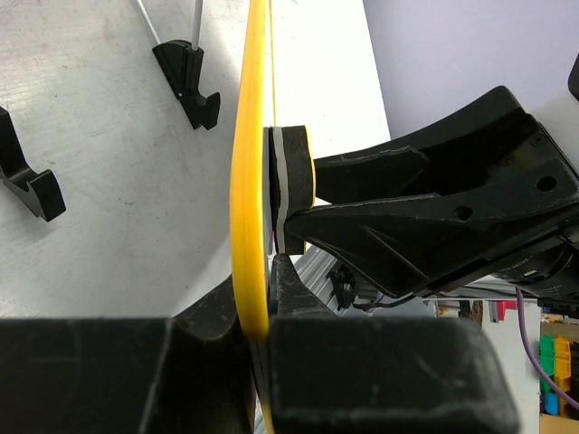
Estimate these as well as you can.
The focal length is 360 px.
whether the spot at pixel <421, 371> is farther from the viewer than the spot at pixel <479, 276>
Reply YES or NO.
NO

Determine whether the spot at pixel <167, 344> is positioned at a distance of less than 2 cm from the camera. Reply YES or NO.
NO

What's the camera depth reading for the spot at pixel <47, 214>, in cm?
20.0

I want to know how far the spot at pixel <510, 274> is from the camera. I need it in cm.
20.4

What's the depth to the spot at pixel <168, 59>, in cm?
27.9

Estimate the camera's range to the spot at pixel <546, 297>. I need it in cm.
23.6

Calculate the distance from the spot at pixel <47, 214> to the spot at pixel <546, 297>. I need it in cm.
31.9

